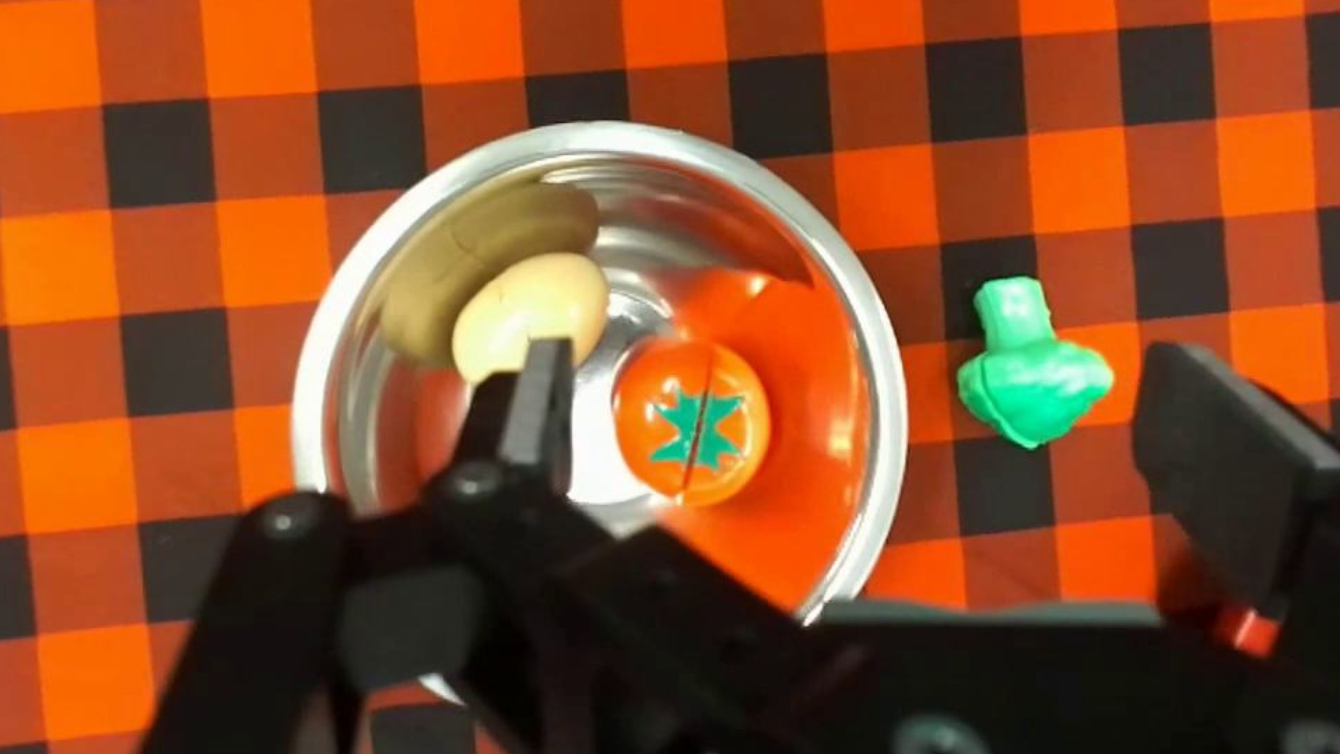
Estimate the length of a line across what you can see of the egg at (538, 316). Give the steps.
Actual size: about 6.2 cm
Endpoints: (451, 337), (608, 300)
Apparent size = sqrt((608 - 451)^2 + (337 - 300)^2) = 161 px
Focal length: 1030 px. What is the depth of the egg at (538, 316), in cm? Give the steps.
Distance = focal length * actual size / apparent size = 1030 * 6.2 / 161 = 39.7 cm
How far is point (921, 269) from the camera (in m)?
0.425
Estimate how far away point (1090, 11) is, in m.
0.428
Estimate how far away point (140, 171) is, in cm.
40.3
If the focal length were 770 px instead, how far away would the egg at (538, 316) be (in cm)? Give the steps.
Distance = focal length * actual size / apparent size = 770 * 6.2 / 161 = 29.7 cm
